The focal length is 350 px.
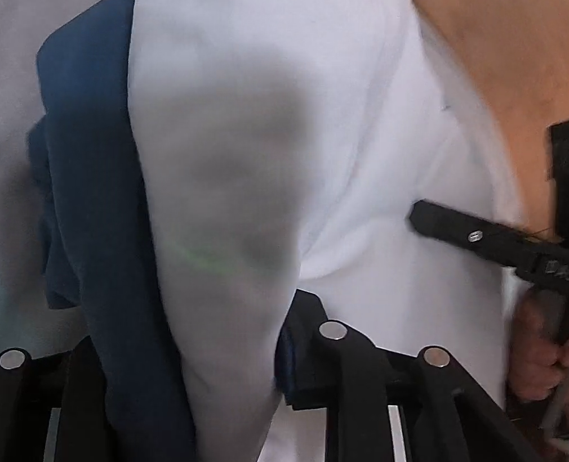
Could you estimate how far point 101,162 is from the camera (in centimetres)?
6.0

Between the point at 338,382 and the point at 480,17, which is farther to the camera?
the point at 480,17

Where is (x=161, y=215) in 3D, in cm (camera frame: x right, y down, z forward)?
(-2.4, -0.3, 6.5)

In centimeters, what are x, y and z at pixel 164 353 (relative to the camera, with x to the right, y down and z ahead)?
(-2.4, 2.6, 6.7)

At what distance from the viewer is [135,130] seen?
6.2cm

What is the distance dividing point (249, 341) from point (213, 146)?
0.040m

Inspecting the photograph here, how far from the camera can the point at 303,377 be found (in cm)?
7.3

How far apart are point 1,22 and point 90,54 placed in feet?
0.275

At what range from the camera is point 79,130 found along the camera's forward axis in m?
0.058

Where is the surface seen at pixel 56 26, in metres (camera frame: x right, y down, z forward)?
(-0.088, -0.080, 0.098)

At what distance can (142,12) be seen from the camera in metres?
0.057

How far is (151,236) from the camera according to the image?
0.217 ft

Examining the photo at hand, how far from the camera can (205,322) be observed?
2.67 inches

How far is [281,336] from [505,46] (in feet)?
1.770

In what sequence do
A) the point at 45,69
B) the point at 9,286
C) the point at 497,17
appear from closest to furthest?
the point at 45,69 → the point at 9,286 → the point at 497,17

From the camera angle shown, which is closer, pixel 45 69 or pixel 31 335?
pixel 45 69

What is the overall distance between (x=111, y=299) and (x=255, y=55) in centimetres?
5.5

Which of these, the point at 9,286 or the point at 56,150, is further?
the point at 9,286

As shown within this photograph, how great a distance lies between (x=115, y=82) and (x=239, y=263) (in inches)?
1.74

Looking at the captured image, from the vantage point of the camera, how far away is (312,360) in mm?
77

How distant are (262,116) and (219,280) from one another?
0.032 metres

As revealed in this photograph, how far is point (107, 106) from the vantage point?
5.9cm

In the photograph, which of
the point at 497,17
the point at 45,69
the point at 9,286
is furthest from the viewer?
the point at 497,17
